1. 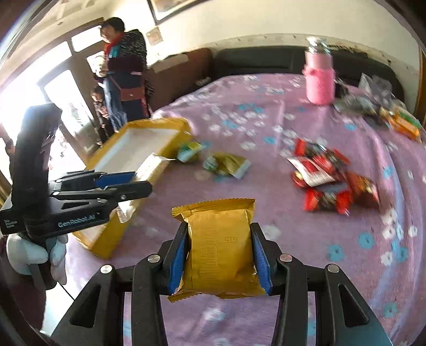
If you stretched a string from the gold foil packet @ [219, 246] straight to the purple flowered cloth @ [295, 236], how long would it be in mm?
112 mm
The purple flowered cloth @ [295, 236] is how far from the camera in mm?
157 mm
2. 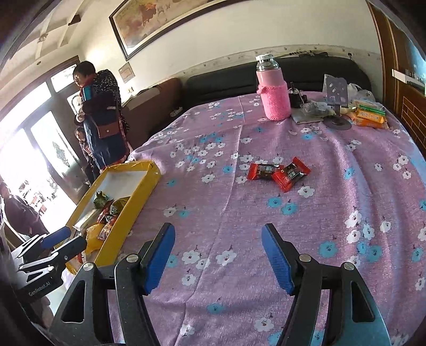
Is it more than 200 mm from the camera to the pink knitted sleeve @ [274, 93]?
yep
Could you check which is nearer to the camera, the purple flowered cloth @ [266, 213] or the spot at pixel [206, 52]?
the purple flowered cloth @ [266, 213]
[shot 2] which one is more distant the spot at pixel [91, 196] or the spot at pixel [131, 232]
the spot at pixel [91, 196]
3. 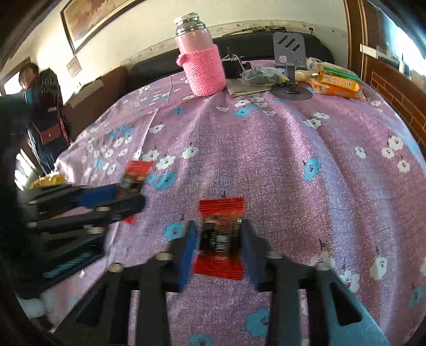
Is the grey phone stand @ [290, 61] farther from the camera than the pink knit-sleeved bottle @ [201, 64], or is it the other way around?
the pink knit-sleeved bottle
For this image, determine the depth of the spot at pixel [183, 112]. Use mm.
266 mm
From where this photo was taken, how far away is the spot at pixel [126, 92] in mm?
1315 mm
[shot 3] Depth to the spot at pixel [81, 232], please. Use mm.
68 mm
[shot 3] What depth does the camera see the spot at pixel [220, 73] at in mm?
268 mm
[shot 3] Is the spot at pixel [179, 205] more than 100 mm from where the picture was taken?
yep
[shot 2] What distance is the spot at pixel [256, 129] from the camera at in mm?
387 mm
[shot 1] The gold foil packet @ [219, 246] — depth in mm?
92 mm
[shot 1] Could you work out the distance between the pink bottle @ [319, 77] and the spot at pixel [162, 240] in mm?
460 mm
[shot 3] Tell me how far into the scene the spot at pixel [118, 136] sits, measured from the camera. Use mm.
269 mm
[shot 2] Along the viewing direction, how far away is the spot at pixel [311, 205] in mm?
201 mm
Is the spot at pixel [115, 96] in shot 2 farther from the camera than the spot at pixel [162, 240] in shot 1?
yep
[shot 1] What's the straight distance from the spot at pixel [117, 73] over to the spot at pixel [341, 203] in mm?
1291 mm
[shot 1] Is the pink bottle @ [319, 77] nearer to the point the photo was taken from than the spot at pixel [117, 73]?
yep
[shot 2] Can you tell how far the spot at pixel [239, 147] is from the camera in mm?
349 mm
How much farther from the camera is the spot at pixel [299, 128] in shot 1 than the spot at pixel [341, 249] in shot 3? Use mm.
199 mm
